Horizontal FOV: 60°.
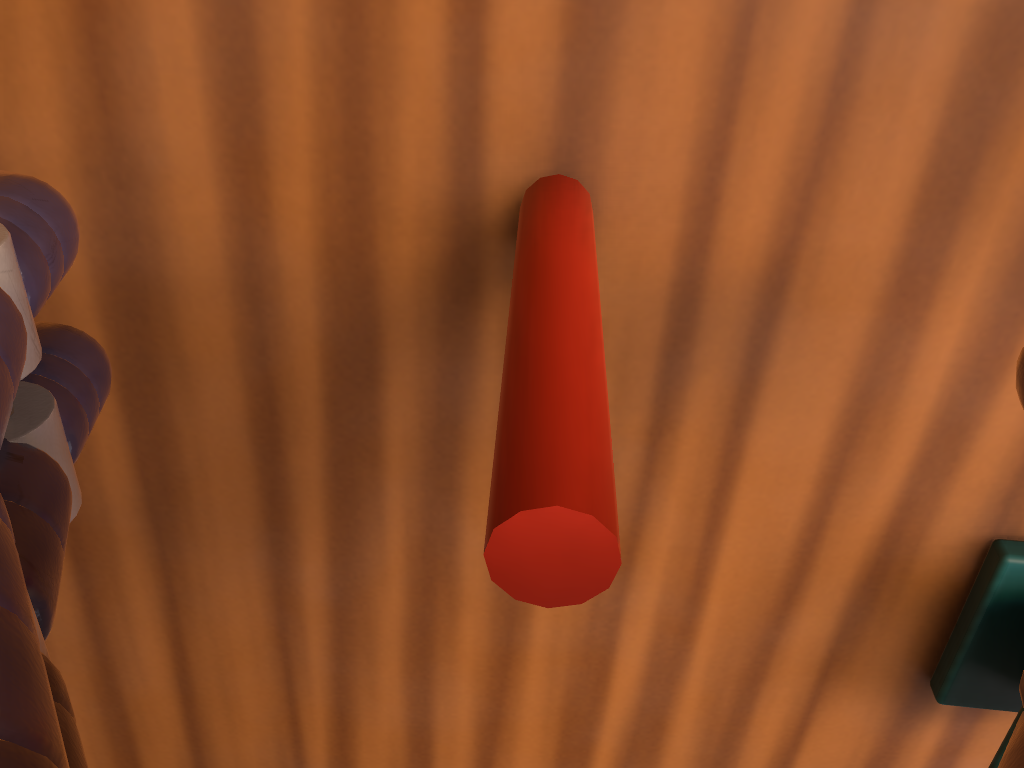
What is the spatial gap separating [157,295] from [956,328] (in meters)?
0.188

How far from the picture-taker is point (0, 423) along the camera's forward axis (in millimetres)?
85

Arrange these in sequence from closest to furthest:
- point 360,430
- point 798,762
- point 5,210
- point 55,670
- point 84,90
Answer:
1. point 55,670
2. point 5,210
3. point 84,90
4. point 360,430
5. point 798,762

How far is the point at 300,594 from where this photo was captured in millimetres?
264

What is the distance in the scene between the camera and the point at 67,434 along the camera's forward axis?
119 millimetres

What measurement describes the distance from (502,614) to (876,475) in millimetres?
113

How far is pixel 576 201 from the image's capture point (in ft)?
0.592

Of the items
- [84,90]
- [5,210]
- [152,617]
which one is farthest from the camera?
[152,617]

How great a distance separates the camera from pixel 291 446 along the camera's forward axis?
0.768ft

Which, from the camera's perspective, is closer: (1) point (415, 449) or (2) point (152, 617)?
(1) point (415, 449)

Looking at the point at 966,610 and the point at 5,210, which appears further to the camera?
the point at 966,610

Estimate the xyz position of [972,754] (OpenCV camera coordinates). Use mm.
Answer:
(150, 121, 289)

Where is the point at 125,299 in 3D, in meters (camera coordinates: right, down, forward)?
(-0.093, -0.020, 0.213)

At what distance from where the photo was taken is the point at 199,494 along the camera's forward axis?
24.5 centimetres

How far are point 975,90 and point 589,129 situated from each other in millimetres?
77

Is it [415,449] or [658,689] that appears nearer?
[415,449]

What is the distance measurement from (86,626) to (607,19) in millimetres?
234

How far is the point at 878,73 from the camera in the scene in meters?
0.177

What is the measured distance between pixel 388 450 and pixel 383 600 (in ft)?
0.183

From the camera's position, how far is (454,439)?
23.0cm

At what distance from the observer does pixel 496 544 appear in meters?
0.102

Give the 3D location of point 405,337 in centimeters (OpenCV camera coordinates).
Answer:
(-2.6, -1.1, 21.5)

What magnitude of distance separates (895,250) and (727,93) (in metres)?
0.053
